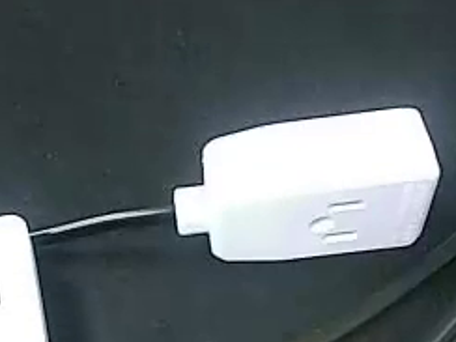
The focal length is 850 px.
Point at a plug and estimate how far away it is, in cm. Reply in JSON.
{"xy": [342, 184], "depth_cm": 18.0}
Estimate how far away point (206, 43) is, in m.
0.236
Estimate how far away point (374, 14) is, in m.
0.239
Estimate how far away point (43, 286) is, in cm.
20.0
